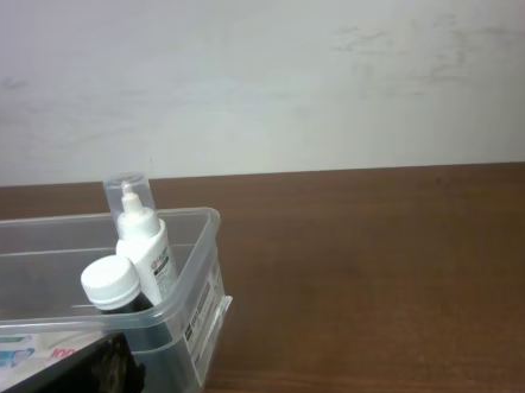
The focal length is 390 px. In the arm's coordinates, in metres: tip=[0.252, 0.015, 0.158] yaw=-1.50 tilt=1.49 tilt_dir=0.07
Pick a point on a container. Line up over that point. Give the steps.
Container: pixel (14, 262)
Spot straight below the gripper: below the image
Offset right in the image ≈ -0.288 m
Offset up in the image ≈ 0.219 m
Image right, in the arm's axes = (cos(yaw), sin(yaw)) = (cos(-1.50), sin(-1.50)) = (0.071, -0.997)
Image up, in the arm's axes = (-sin(yaw), cos(yaw)) = (0.997, 0.071)
Move = offset right × image right + offset up × image up = -0.288 × (0.071, -0.997) + 0.219 × (0.997, 0.071) = (0.198, 0.303) m
Goal = tip + move = (0.252, 0.015) + (0.198, 0.303) = (0.450, 0.318) m
Distance to move = √(0.198² + 0.303²) = 0.362 m
Lined up to begin with (within 0.02 m)? 0.362 ≥ 0.02, so no
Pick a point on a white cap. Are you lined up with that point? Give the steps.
White cap: pixel (109, 274)
Spot straight below the gripper: below the image
Offset right in the image ≈ -0.132 m
Offset up in the image ≈ 0.122 m
Image right, in the arm's axes = (cos(yaw), sin(yaw)) = (cos(-1.50), sin(-1.50)) = (0.071, -0.997)
Image up, in the arm's axes = (-sin(yaw), cos(yaw)) = (0.997, 0.071)
Move = offset right × image right + offset up × image up = -0.132 × (0.071, -0.997) + 0.122 × (0.997, 0.071) = (0.112, 0.140) m
Goal = tip + move = (0.252, 0.015) + (0.112, 0.140) = (0.364, 0.155) m
Distance to move = √(0.112² + 0.140²) = 0.179 m
Lined up (within 0.02 m)? 0.179 ≥ 0.02, so no
